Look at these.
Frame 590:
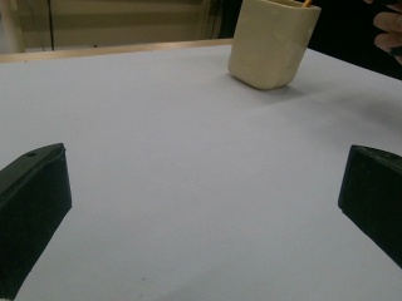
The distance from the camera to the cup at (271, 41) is 355 mm.
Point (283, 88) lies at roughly 419 mm from the camera.
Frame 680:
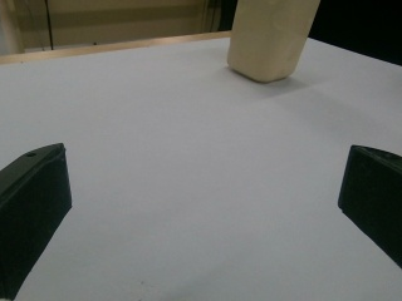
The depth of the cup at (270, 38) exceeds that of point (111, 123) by 90 mm.
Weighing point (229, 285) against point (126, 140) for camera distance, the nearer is point (229, 285).
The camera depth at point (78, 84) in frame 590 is 319 mm.
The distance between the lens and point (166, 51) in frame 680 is 448 mm.
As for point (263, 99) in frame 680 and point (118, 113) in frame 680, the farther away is point (263, 99) in frame 680.
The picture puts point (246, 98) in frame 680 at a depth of 344 mm.
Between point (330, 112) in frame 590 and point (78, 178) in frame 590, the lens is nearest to point (78, 178) in frame 590.
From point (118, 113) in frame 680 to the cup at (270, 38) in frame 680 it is 213 mm.
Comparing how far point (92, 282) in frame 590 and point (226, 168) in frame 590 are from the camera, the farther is point (226, 168) in frame 590.
